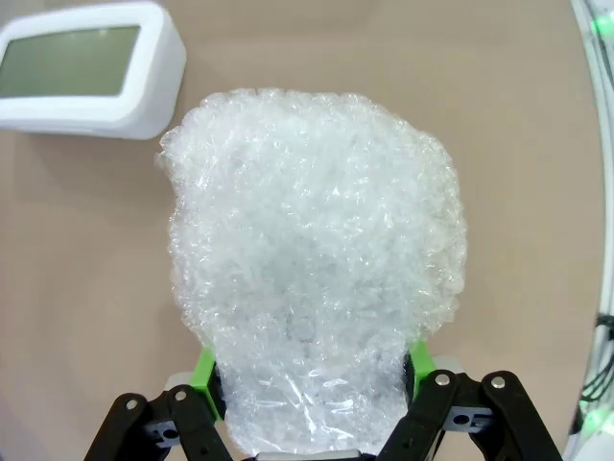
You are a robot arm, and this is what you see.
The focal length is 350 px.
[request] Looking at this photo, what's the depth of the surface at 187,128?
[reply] 107 mm
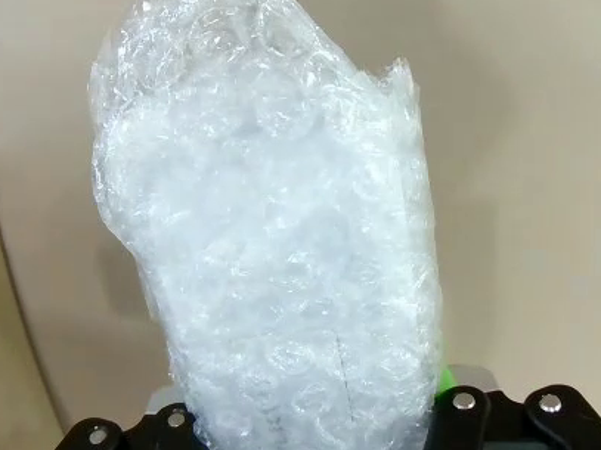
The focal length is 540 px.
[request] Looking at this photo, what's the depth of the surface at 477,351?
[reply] 206 mm
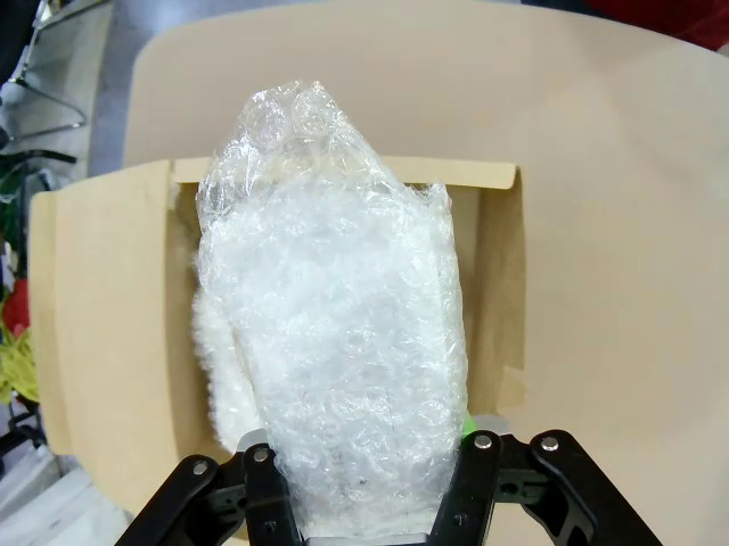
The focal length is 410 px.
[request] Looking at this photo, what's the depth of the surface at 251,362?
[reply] 98 mm
